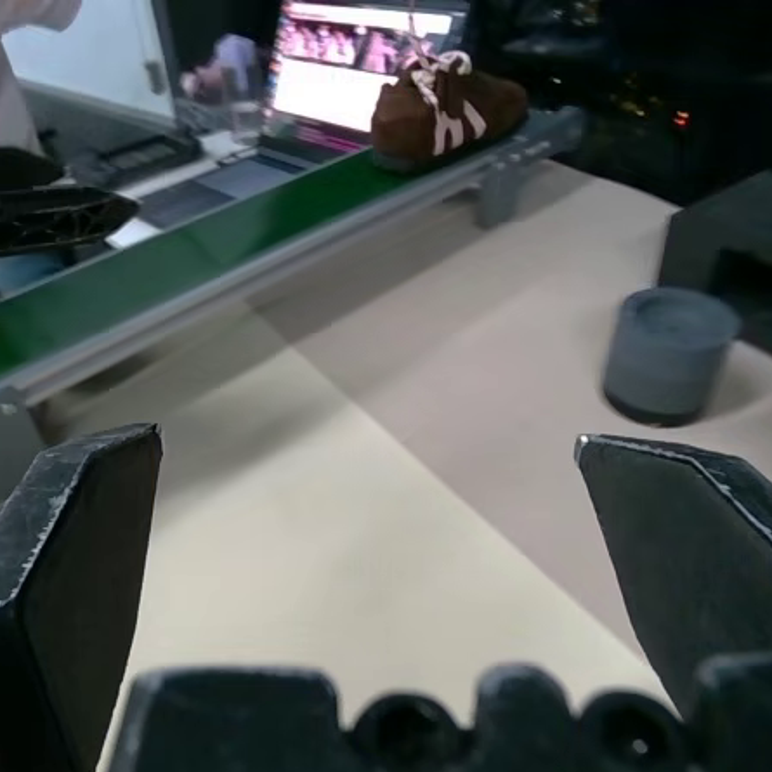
width of the brown suede shoe: 8 cm
camera-to-brown suede shoe distance: 53 cm
